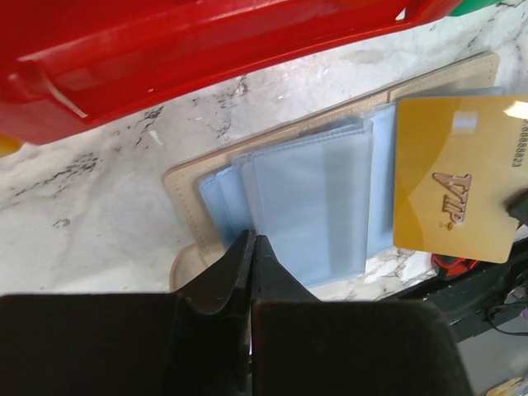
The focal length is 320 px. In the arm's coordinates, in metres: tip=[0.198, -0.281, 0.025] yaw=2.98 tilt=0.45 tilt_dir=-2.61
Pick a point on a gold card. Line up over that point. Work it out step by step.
Gold card: at (463, 162)
Where the gripper would land: (244, 227)
Gap right in the image ≈ 0.093 m
Gap up in the image ≈ 0.033 m
Image right, in the arm's axes = (cos(yaw), sin(yaw)) = (cos(2.98), sin(2.98)) = (-0.987, 0.161)
Image up, in the arm's axes = (-sin(yaw), cos(yaw)) = (-0.161, -0.987)
Move = gap right * image right + gap up * image up = 0.093 * (-0.987, 0.161) + 0.033 * (-0.161, -0.987) = (-0.097, -0.018) m
New position = tip + move = (0.198, -0.281) + (-0.097, -0.018) = (0.101, -0.299) m
Length of the move = sqrt((-0.097)^2 + (-0.018)^2) = 0.099 m
Lined up before the move (within 0.02 m)? 0.099 >= 0.02, so no
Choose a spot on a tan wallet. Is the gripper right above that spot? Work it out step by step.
Tan wallet: at (475, 72)
Where the gripper would land: (244, 227)
Gap right in the image ≈ 0.115 m
Gap up in the image ≈ 0.064 m
Image right, in the arm's axes = (cos(yaw), sin(yaw)) = (cos(2.98), sin(2.98)) = (-0.987, 0.161)
Image up, in the arm's axes = (-sin(yaw), cos(yaw)) = (-0.161, -0.987)
Move = gap right * image right + gap up * image up = 0.115 * (-0.987, 0.161) + 0.064 * (-0.161, -0.987) = (-0.124, -0.045) m
New position = tip + move = (0.198, -0.281) + (-0.124, -0.045) = (0.074, -0.326) m
Length of the move = sqrt((-0.124)^2 + (-0.045)^2) = 0.132 m
Lined up (within 0.02 m)? 0.132 >= 0.02, so no
